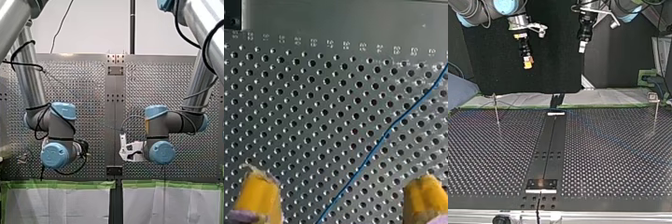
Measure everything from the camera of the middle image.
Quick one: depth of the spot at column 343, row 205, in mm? 505 mm
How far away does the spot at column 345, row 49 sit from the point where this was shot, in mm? 457 mm
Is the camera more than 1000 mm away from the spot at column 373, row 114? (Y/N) N
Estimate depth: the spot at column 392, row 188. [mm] 487 mm
